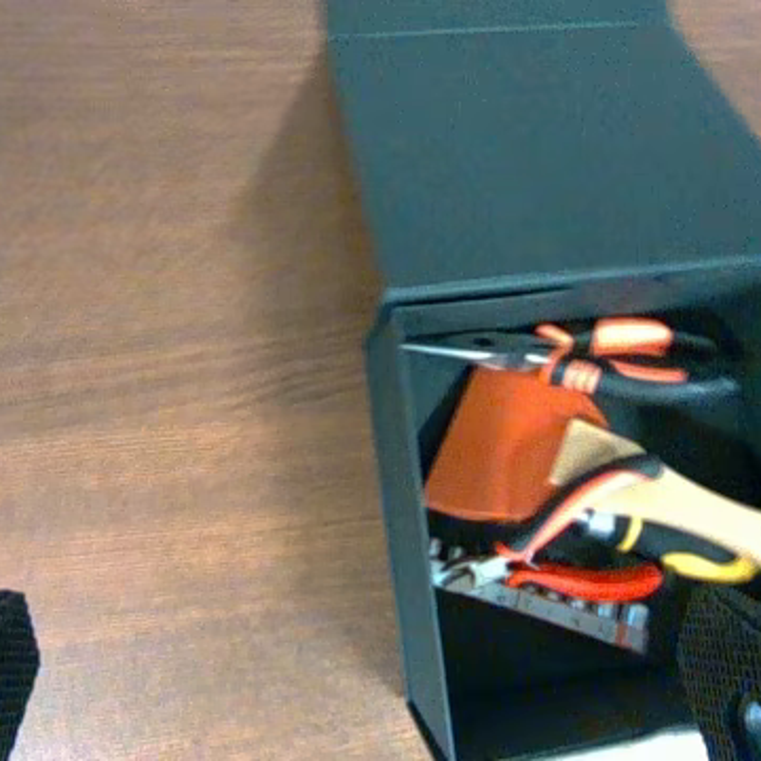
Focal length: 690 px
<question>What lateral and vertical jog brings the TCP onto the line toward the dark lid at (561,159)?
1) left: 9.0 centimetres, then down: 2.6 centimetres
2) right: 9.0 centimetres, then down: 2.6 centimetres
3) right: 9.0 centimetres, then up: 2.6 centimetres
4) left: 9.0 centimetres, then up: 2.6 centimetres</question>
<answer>3</answer>
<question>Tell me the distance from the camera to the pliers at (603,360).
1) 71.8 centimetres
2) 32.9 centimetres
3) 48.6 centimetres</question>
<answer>2</answer>
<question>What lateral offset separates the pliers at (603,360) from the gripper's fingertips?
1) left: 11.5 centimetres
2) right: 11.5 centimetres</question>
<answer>2</answer>
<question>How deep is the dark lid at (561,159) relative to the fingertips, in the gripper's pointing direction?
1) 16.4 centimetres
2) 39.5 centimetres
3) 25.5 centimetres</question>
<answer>3</answer>
